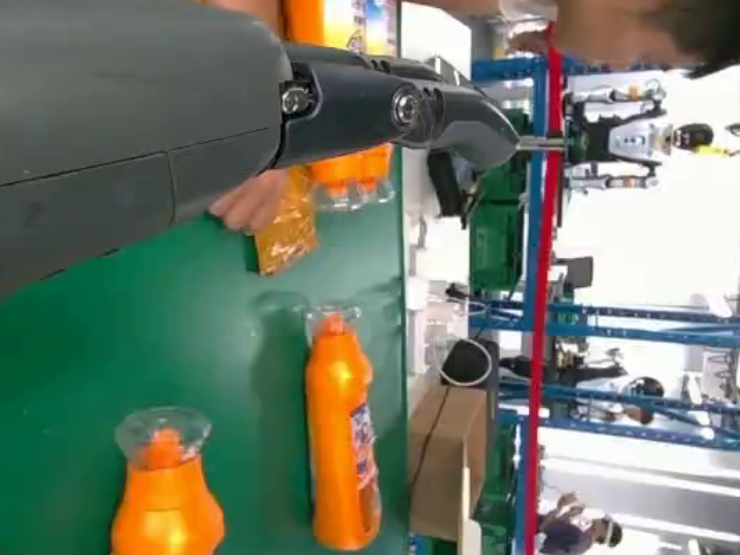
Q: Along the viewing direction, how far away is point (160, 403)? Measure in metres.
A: Looks like 0.447 m.
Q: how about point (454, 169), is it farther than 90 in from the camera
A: No.
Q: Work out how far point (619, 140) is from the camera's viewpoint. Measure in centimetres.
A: Looks like 383.9 cm.
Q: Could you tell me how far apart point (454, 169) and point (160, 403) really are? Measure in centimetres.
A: I get 79.6 cm.
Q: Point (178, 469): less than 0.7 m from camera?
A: Yes.
